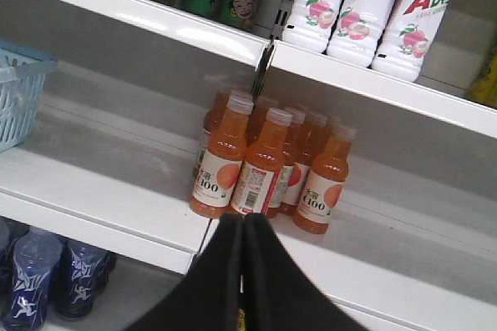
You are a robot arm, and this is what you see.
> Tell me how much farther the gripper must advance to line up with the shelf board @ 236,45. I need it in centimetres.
38.3 centimetres.
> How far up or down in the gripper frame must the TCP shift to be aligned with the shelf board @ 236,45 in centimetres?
Up: 0.4 centimetres.
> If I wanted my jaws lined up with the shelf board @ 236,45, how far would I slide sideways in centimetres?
Left: 0.3 centimetres.
